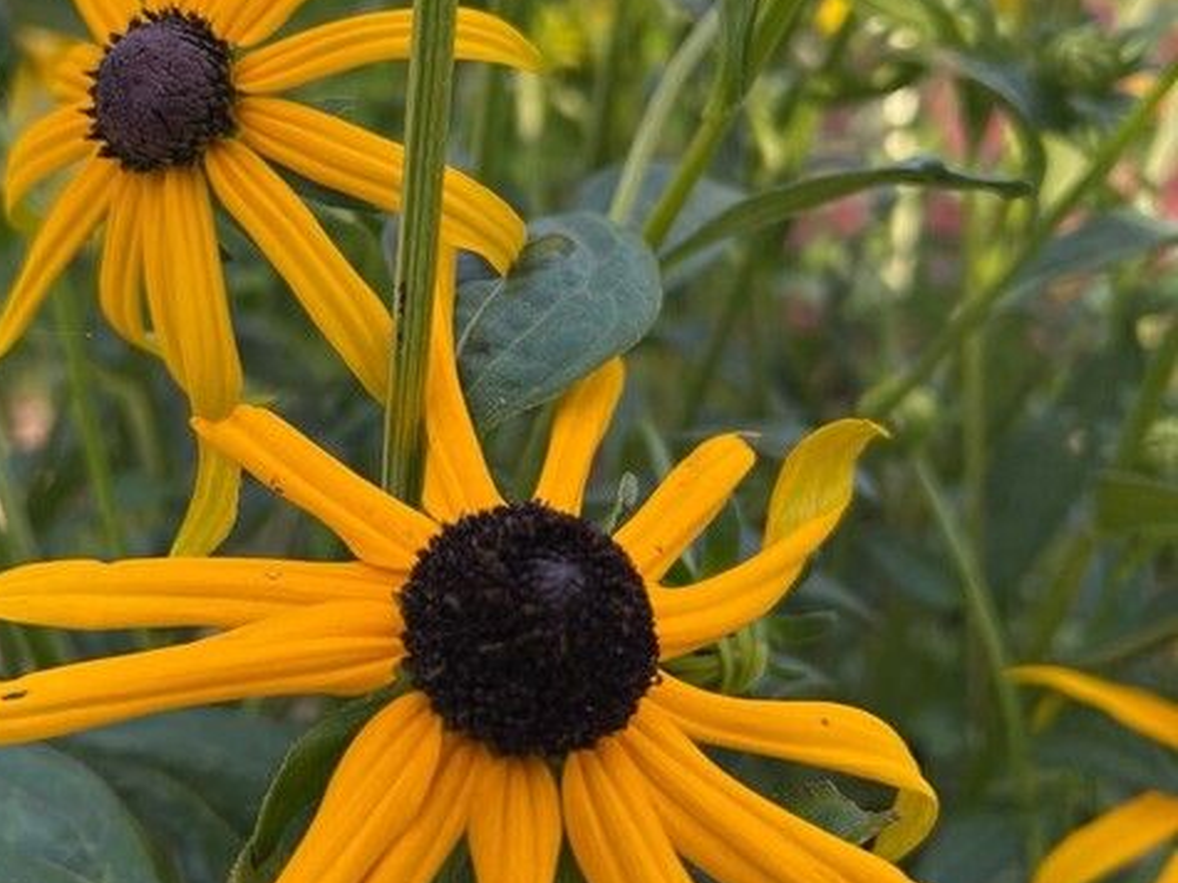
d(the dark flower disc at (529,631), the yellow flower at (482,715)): 6 mm.
